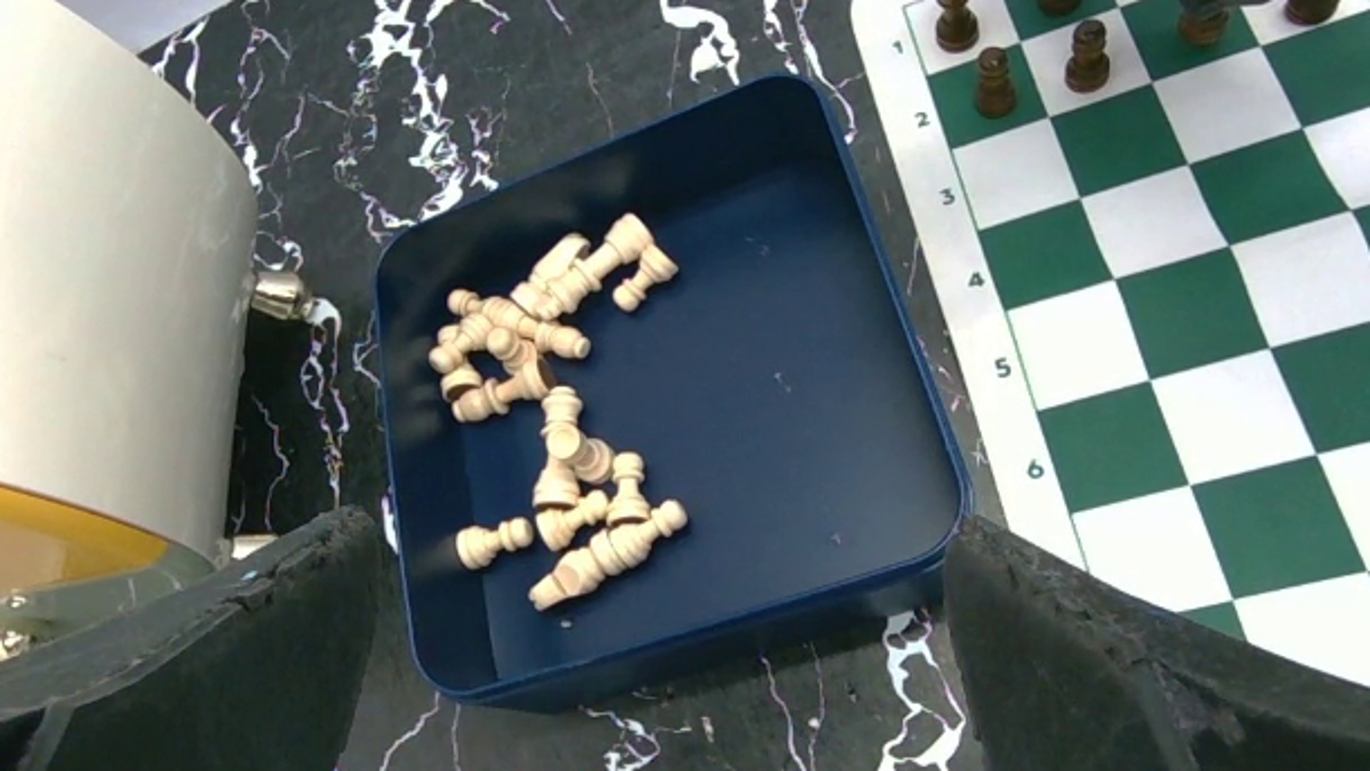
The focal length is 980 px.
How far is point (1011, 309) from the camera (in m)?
0.341
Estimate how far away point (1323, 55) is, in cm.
33.3
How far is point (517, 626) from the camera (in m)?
0.367
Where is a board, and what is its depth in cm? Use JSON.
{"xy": [1283, 252], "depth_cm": 31.6}
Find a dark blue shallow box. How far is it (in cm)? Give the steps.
Position in the image: (753, 381)
Edges: (392, 473), (907, 323)
Span in the image = √((907 - 392)² + (473 - 323)²) = 536 px
Real span ≈ 19.7 cm
Distance = focal length · real span / span in the image = 980 · 19.7 / 536 = 36.0 cm
